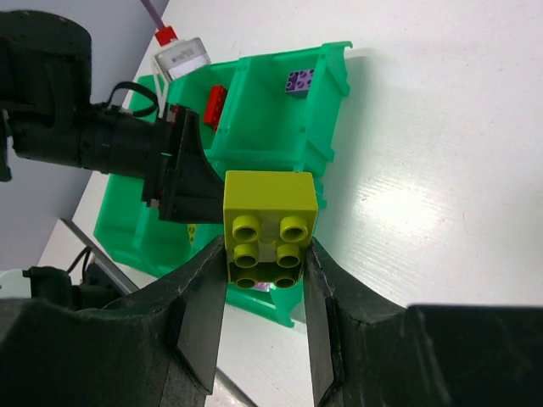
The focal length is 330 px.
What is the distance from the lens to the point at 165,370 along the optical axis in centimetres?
6.7

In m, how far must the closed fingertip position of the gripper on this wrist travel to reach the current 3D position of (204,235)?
0.265

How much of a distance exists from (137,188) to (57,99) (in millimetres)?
343

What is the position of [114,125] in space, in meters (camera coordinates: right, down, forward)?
(-0.143, -0.066, 0.289)

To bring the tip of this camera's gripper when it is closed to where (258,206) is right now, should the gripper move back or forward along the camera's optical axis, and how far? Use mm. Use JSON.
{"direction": "back", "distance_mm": 32}

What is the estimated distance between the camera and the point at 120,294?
1.864 ft

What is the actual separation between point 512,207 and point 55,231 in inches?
33.75

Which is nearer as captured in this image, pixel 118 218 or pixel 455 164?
pixel 455 164

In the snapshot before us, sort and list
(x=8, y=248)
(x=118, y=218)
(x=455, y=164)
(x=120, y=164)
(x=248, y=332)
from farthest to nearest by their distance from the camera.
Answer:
(x=8, y=248)
(x=118, y=218)
(x=248, y=332)
(x=455, y=164)
(x=120, y=164)

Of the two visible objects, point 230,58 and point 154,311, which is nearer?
point 154,311

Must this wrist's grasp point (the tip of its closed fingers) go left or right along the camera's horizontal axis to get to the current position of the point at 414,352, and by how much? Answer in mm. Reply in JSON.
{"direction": "right", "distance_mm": 19}

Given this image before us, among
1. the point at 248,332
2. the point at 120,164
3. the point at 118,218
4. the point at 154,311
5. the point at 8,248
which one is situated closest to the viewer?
the point at 154,311

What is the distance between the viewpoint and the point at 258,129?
1.484 feet

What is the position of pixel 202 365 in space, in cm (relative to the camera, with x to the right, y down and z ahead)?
(-2.2, 4.7, 9.4)

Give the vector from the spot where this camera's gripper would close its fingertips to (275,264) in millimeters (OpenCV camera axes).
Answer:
(4, 8, -7)

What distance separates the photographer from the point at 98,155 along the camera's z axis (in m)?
0.290

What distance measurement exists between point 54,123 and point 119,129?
0.156 ft

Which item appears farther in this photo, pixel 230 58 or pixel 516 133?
pixel 230 58

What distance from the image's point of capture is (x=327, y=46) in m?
0.371

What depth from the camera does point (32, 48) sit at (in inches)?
8.65

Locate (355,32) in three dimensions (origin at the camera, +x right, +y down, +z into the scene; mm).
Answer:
(103, -227, 444)

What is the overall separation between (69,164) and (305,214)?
0.263 m

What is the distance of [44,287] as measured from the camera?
0.476 metres

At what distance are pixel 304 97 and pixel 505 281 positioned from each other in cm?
31.8

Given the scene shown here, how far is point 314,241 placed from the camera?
132mm

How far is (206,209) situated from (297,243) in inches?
8.07

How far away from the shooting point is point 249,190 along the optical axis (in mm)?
122
